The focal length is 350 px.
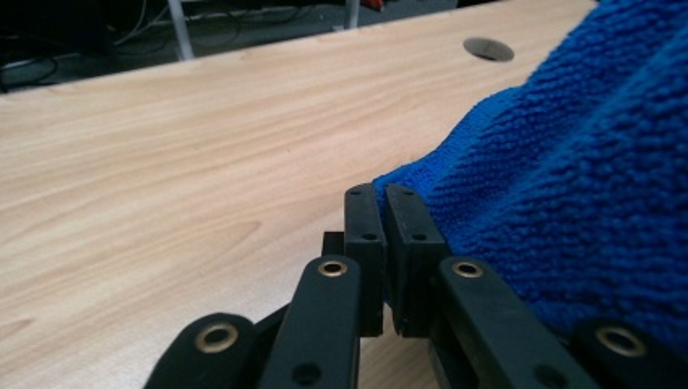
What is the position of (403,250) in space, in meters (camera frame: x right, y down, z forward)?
(0.013, 0.012, 0.078)

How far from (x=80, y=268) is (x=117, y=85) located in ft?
0.498

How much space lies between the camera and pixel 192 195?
0.625 ft

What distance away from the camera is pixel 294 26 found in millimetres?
1743

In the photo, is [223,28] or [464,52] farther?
[223,28]

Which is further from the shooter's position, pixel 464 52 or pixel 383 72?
pixel 464 52

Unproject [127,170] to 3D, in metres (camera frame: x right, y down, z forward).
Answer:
(-0.123, -0.014, 0.198)

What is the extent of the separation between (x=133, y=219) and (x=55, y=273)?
3.8 centimetres

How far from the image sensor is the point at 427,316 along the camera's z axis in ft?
0.264

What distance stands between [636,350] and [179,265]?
0.535 ft

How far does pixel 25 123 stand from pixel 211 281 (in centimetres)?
17.1

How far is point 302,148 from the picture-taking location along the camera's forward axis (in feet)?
0.732

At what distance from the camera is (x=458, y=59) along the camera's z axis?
321 millimetres

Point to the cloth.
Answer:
(567,187)

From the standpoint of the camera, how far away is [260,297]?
0.156 meters

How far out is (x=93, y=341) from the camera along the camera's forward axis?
0.453ft

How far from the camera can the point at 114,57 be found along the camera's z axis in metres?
1.165

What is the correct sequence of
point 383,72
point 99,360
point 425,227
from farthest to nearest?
point 383,72
point 99,360
point 425,227
